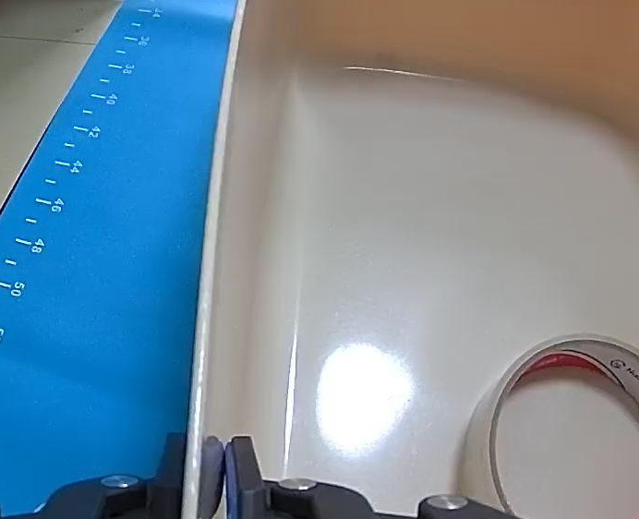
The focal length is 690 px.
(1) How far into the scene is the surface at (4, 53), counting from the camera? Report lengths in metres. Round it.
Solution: The surface at (4, 53) sits 0.90 metres from the camera.
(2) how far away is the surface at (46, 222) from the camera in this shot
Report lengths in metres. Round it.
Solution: The camera sees the surface at (46, 222) at a depth of 0.26 metres.
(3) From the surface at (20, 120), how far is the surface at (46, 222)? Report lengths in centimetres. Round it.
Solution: Measured point to point, the surface at (20, 120) and the surface at (46, 222) are 67 centimetres apart.
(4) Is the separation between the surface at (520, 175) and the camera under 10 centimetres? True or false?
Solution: False
